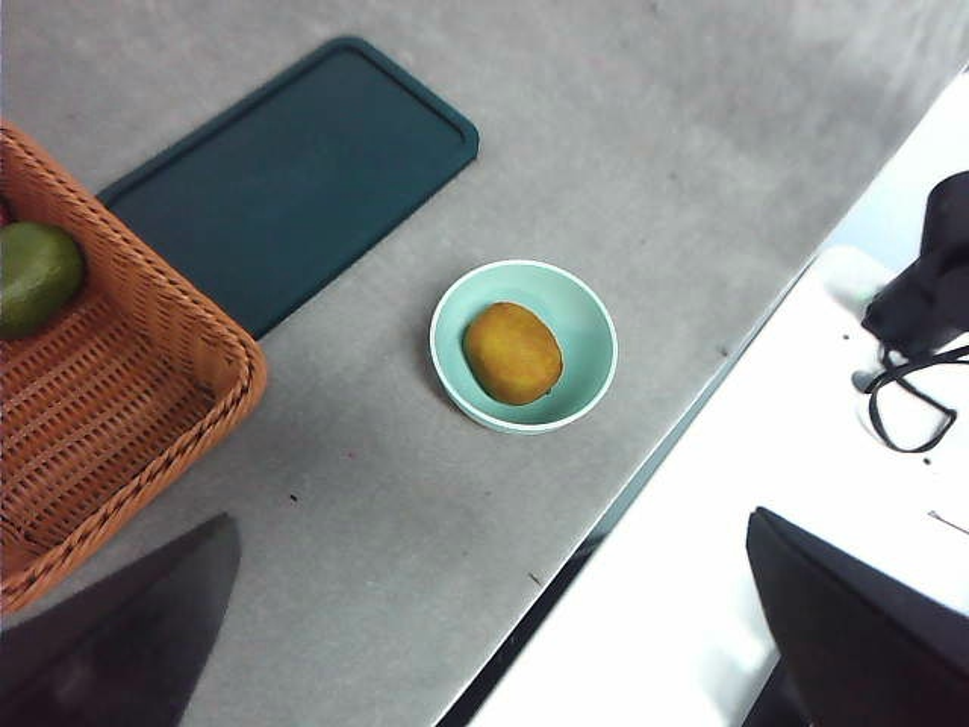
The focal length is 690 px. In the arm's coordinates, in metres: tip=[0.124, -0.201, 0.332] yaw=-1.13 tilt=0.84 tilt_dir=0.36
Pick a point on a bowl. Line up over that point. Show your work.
Bowl: pixel (550, 291)
Where the gripper would land: (450, 665)
Error right in the picture ≈ 0.061 m
Error up in the picture ≈ 0.232 m
Picture right, in the arm's axes = (cos(yaw), sin(yaw)) = (cos(-1.13), sin(-1.13)) = (0.427, -0.904)
Picture up, in the arm's axes = (-sin(yaw), cos(yaw)) = (0.904, 0.427)
Move = error right · picture right + error up · picture up = 0.061 · (0.427, -0.904) + 0.232 · (0.904, 0.427) = (0.236, 0.044) m
Target = tip + move = (0.124, -0.201) + (0.236, 0.044) = (0.360, -0.157) m
Length of the move = √(0.236² + 0.044²) = 0.240 m
Lined up already (within 0.02 m)? 0.240 ≥ 0.02, so no
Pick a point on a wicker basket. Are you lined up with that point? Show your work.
Wicker basket: pixel (115, 397)
Where the gripper would land: (450, 665)
Error right in the picture ≈ -0.212 m
Error up in the picture ≈ 0.151 m
Picture right, in the arm's axes = (cos(yaw), sin(yaw)) = (cos(-1.13), sin(-1.13)) = (0.427, -0.904)
Picture up, in the arm's axes = (-sin(yaw), cos(yaw)) = (0.904, 0.427)
Move = error right · picture right + error up · picture up = -0.212 · (0.427, -0.904) + 0.151 · (0.904, 0.427) = (0.046, 0.256) m
Target = tip + move = (0.124, -0.201) + (0.046, 0.256) = (0.170, 0.055) m
Length of the move = √(0.046² + 0.256²) = 0.260 m
Lined up (within 0.02 m)? 0.260 ≥ 0.02, so no
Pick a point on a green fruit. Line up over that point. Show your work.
Green fruit: pixel (41, 264)
Where the gripper would land: (450, 665)
Error right in the picture ≈ -0.250 m
Error up in the picture ≈ 0.212 m
Picture right, in the arm's axes = (cos(yaw), sin(yaw)) = (cos(-1.13), sin(-1.13)) = (0.427, -0.904)
Picture up, in the arm's axes = (-sin(yaw), cos(yaw)) = (0.904, 0.427)
Move = error right · picture right + error up · picture up = -0.250 · (0.427, -0.904) + 0.212 · (0.904, 0.427) = (0.085, 0.317) m
Target = tip + move = (0.124, -0.201) + (0.085, 0.317) = (0.209, 0.116) m
Length of the move = √(0.085² + 0.317²) = 0.328 m
Lined up already (within 0.02 m)? 0.328 ≥ 0.02, so no
